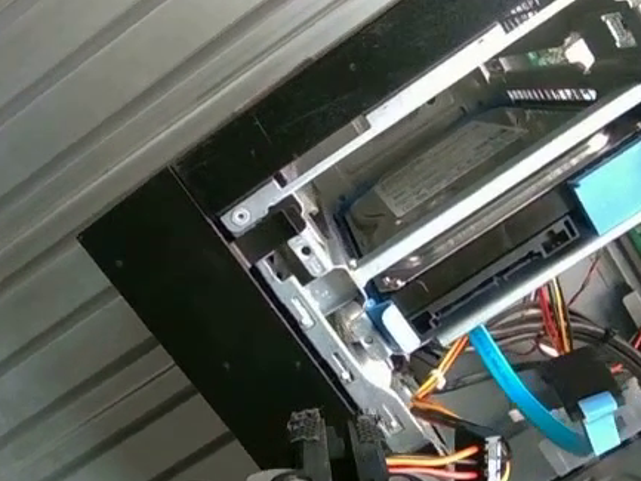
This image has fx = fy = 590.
Query: Give me the range from the camera to the spot at (216, 162).
a) 161 mm
b) 666 mm
c) 258 mm
d) 414 mm
Result: a
Query: How far does the spot at (159, 410) lie from the point of view of this shot?
a) 266 mm
b) 373 mm
Result: b
Query: farther from camera: the spot at (224, 366) or the spot at (54, 159)?
a) the spot at (224, 366)
b) the spot at (54, 159)
Result: b
Query: is the spot at (390, 82) behind the spot at (236, 459) depth-wise
a) No
b) Yes
Result: a
Query: The spot at (98, 292) is how far from the camera?
a) 55 mm
b) 102 mm
c) 352 mm
d) 190 mm
Result: c
